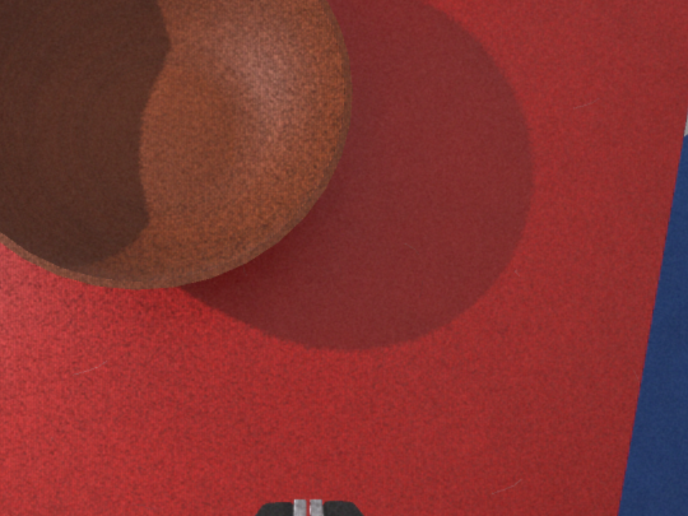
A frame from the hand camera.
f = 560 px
How far must the end effector move forward until its tips are level with the bowl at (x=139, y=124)? Use a full sentence.
The fingertips would come level with the bowl after a forward move of 6.6 inches.

Is the gripper going to be short of the surface at (x=658, y=96) even after moving 5 inches in the direction it points? Reply YES or NO.
YES.

Robot, is the surface at (x=101, y=261) under 10 inches from your finger tips? Reply YES or NO.
YES.

What planar move lines the claw up with the bowl, no forward motion? Use a full sentence.
The alignment correction needed for the bowl in the gripper's own frame is 3.0 inches left and 3.8 inches up.

Give the lateral move that would center the gripper on the surface at (x=658, y=96). Use a full sentence.
Measured left/right from the fingertips, the surface at (x=658, y=96) sits 7.1 inches right.

